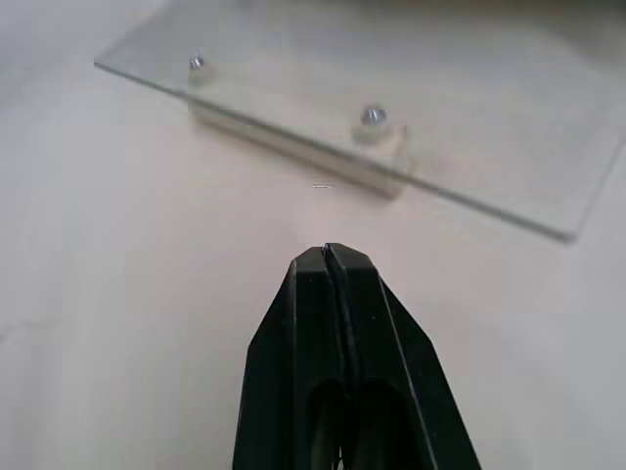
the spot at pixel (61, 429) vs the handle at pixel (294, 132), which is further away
Farther: the handle at pixel (294, 132)
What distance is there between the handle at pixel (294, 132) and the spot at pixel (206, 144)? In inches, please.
Around 1.8 in.
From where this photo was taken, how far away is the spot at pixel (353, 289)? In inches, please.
2.7 in or so.
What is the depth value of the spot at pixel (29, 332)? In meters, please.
The depth is 0.159 m.
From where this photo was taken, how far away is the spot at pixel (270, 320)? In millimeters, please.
68 mm from the camera.
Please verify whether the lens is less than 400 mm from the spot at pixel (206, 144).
Yes.
